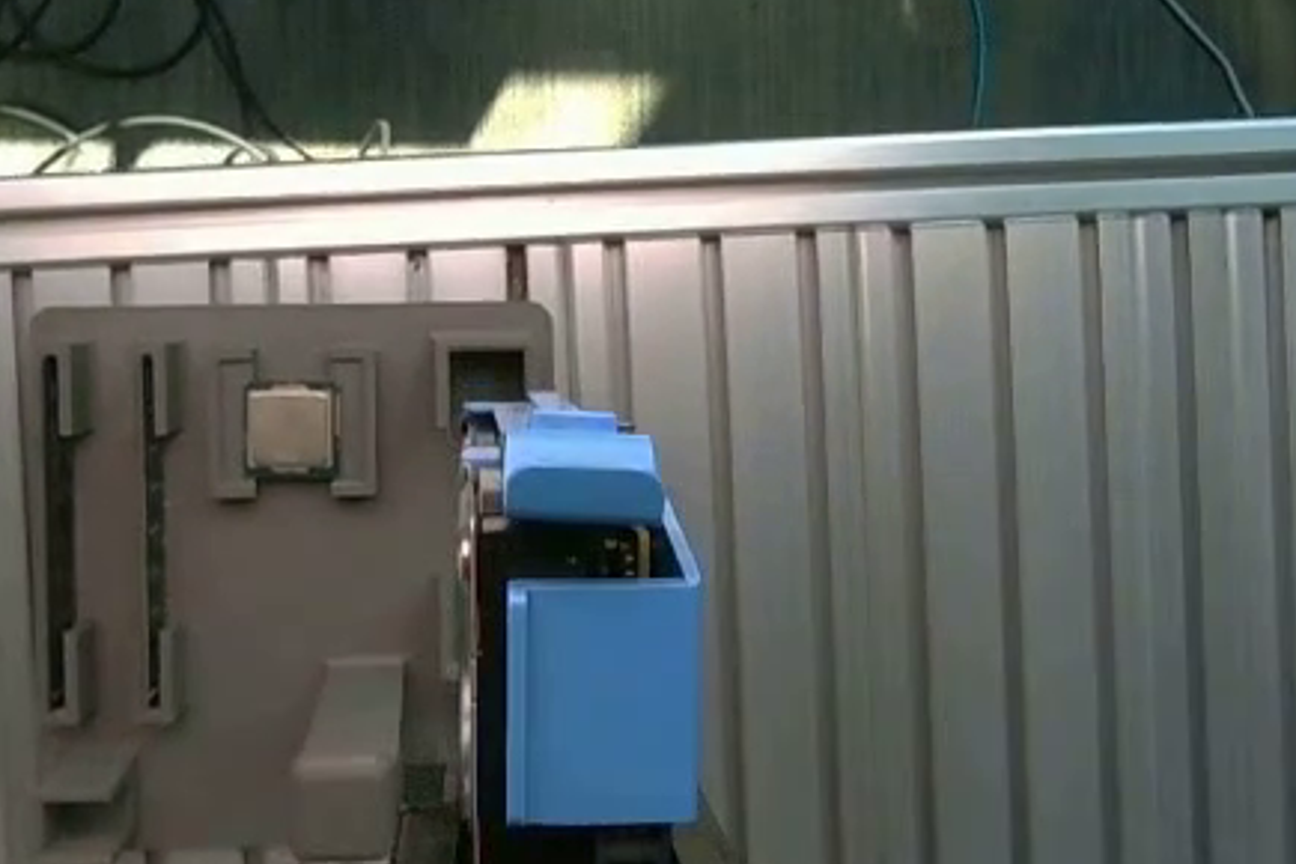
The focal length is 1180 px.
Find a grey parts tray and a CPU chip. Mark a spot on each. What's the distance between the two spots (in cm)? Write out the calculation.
Grey parts tray: at (141, 522), depth ≈ 44.7 cm
CPU chip: at (290, 433), depth ≈ 45.7 cm
Difference across the image ≈ 6.5 cm
Depth difference = 45.7 − 44.7 = 1.0 cm
Total distance = √(difference across the image² + depth difference²) = √(6.5² + 1.0²) = 6.6 cm
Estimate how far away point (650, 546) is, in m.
0.12
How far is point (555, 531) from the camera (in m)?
0.12
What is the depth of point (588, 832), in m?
0.11
